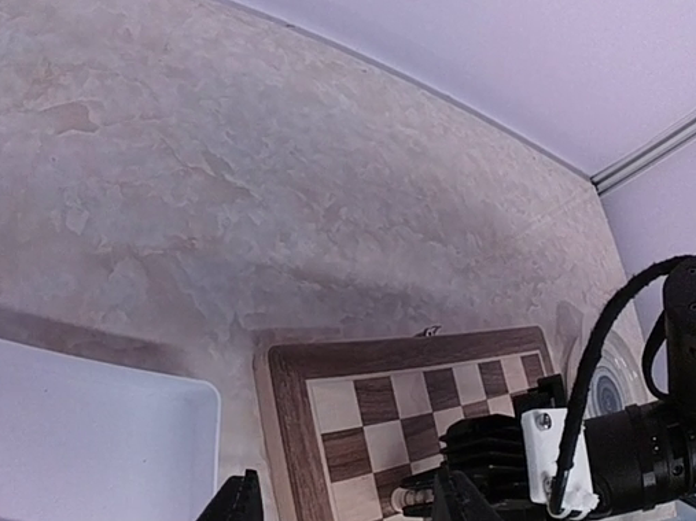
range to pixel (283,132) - 39.0 cm
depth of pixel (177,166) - 31.8 cm
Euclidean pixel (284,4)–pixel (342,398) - 40.4 cm
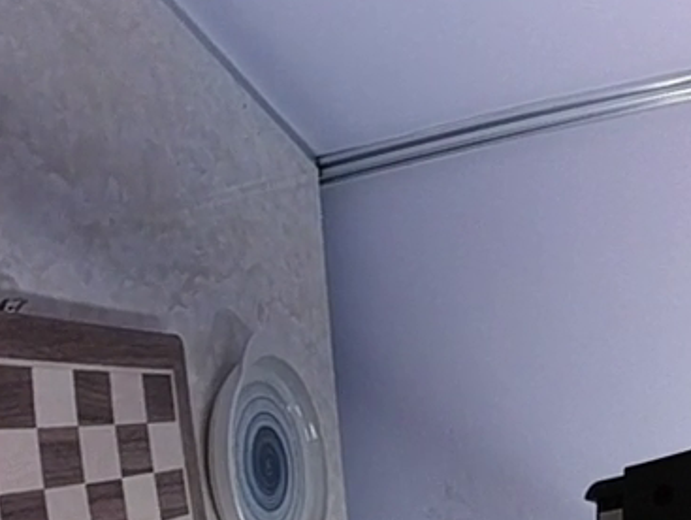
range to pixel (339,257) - 90.2 cm
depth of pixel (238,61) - 69.2 cm
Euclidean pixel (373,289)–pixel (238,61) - 34.5 cm
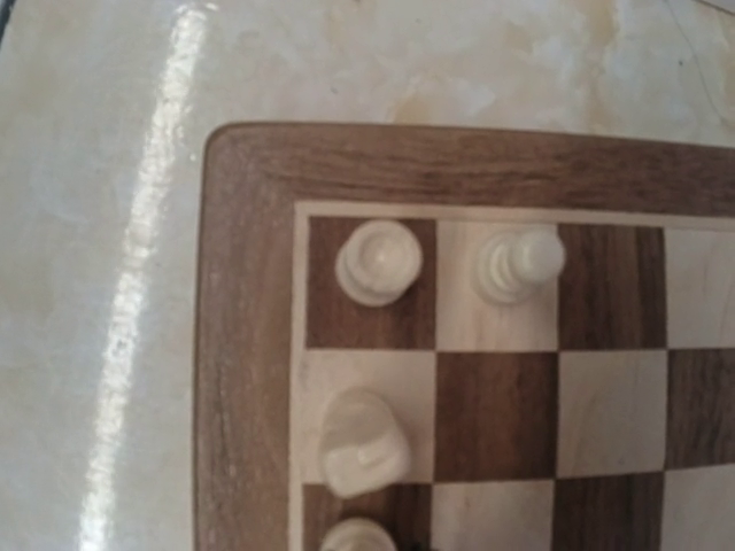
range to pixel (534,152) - 13.8 cm
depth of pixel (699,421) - 13.5 cm
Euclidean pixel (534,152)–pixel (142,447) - 12.8 cm
